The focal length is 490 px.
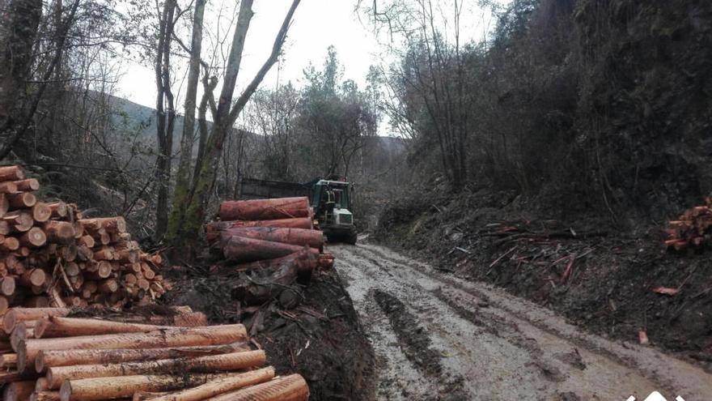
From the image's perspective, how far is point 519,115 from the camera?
1438cm

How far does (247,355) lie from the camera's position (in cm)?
436

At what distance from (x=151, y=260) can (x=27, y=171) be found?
3.47 m

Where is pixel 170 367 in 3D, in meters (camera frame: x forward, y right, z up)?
(3.69, -1.41, -1.27)

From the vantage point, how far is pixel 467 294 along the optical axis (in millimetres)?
10375

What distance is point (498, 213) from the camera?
15.0 meters

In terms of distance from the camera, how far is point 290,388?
4.08 meters

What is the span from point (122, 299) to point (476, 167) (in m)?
15.8

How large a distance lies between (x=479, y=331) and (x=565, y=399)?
2.57 meters

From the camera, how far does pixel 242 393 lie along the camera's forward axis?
3.69 metres

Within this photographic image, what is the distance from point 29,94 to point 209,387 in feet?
27.1

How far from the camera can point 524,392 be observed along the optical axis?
18.6ft

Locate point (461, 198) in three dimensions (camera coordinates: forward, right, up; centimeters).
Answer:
(1934, 421, 10)

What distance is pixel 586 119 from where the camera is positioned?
39.3ft

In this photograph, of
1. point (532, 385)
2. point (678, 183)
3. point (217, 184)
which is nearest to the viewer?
point (532, 385)

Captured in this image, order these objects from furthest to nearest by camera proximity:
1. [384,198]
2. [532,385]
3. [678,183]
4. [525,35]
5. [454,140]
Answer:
[384,198], [454,140], [525,35], [678,183], [532,385]

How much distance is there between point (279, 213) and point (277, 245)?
6.71ft

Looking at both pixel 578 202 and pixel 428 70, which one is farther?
pixel 428 70

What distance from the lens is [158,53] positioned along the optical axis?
1241 cm

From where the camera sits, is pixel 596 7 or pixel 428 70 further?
pixel 428 70

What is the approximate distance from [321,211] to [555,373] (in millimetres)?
14539

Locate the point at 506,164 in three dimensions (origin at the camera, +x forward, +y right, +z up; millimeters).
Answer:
(16375, 5090, 1201)

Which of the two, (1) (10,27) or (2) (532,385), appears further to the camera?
(1) (10,27)
